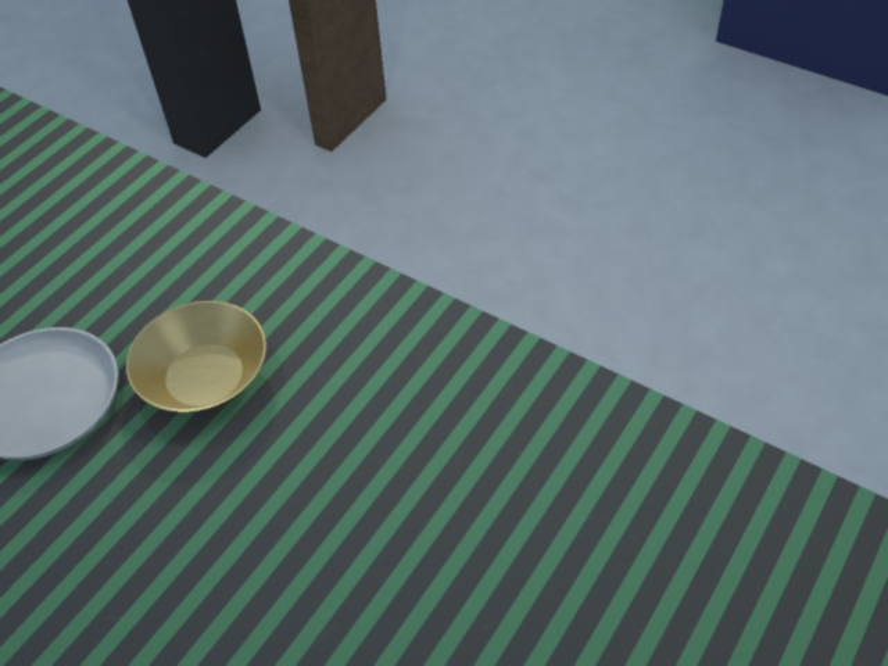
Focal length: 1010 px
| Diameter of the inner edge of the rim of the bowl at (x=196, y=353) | 148 millimeters |
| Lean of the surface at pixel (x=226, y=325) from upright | 40° |
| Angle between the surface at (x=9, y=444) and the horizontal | 2° |
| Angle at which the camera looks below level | 51° |
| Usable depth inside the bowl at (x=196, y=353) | 38 millimeters |
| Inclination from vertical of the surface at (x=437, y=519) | 90° |
